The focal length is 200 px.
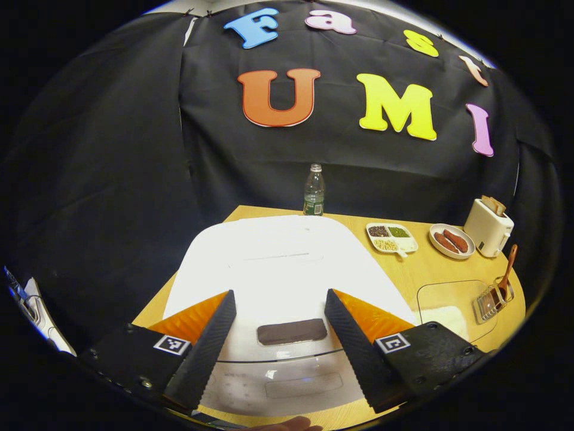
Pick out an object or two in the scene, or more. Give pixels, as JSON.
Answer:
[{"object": "wooden spoon", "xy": [510, 260]}, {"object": "closed white rice cooker", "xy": [280, 269]}, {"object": "chopstick holder", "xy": [492, 299]}]

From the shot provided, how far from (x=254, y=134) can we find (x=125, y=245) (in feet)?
2.27

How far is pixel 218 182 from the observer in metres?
0.79

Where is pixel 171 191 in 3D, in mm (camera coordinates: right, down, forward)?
(-467, -113, 668)

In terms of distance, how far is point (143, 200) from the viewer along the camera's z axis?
0.56 m

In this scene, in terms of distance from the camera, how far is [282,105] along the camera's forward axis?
0.61m

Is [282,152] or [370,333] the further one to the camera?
[282,152]

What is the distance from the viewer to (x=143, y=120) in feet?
1.48

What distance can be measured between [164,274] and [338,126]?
3.310 ft

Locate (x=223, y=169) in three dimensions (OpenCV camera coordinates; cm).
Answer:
(-27.3, -22.4, 76.6)

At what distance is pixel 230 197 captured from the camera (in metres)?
0.83

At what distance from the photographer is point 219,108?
2.021 feet

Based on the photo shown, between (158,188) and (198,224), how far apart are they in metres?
0.29

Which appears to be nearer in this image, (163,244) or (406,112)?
(406,112)

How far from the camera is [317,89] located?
1.857 feet

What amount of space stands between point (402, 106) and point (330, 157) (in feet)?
1.35

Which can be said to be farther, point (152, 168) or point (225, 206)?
point (225, 206)

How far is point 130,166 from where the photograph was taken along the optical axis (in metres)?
0.47
